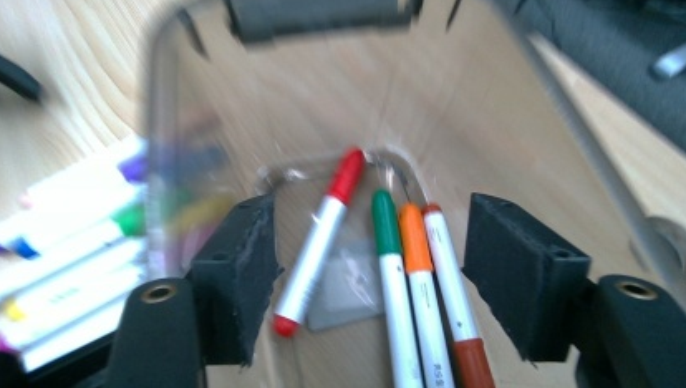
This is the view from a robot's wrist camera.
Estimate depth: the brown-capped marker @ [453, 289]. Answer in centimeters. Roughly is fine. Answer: 22
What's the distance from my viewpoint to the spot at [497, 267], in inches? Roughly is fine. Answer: 3
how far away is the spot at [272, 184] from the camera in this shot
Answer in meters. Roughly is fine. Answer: 0.26
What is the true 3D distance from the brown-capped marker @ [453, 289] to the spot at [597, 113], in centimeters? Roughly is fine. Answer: 22
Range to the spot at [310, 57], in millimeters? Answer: 198
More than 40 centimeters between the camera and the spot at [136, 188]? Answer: No
